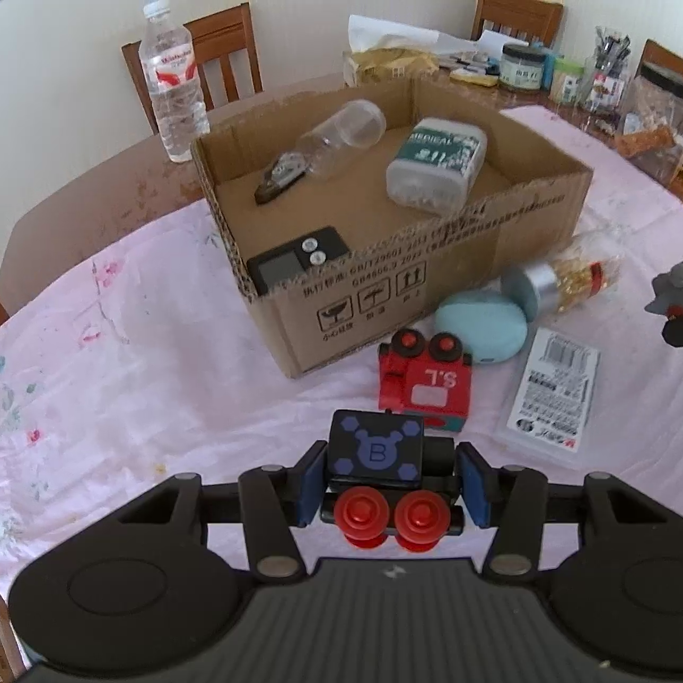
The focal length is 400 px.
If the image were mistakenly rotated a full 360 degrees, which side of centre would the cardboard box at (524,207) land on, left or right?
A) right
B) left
A
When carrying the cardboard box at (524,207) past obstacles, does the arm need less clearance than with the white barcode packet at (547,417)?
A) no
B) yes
A
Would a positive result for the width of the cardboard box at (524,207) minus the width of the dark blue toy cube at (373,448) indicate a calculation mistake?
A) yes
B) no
B
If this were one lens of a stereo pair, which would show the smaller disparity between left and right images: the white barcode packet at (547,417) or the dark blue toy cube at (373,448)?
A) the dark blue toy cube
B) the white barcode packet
B
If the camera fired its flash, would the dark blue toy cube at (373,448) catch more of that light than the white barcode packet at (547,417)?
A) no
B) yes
B
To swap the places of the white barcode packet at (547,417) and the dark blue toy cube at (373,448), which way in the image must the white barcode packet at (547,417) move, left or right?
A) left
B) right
A
